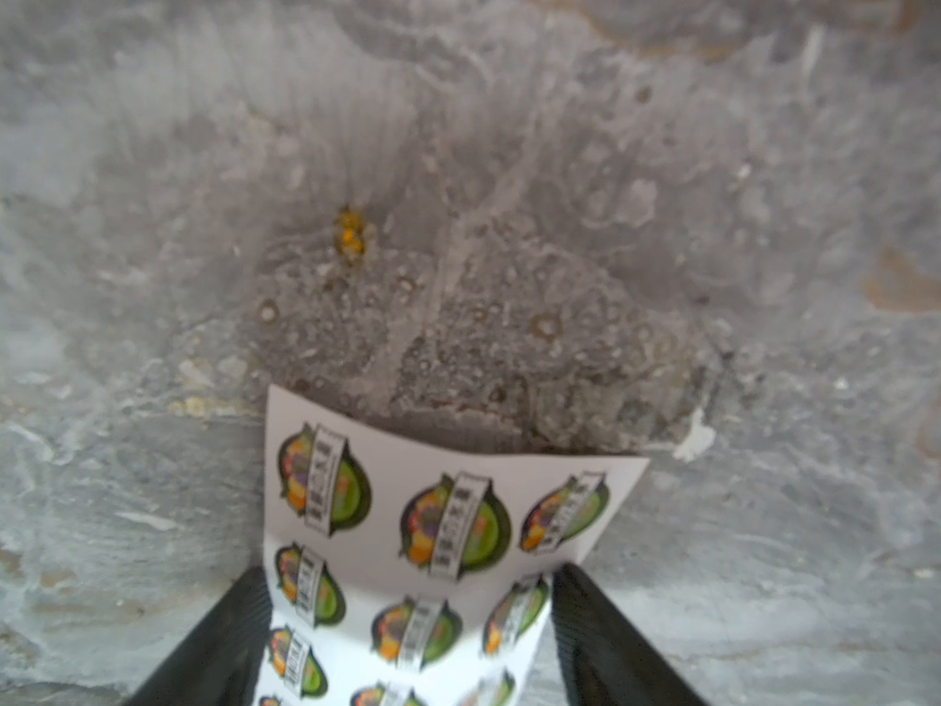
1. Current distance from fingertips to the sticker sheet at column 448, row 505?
It measures 3 cm.
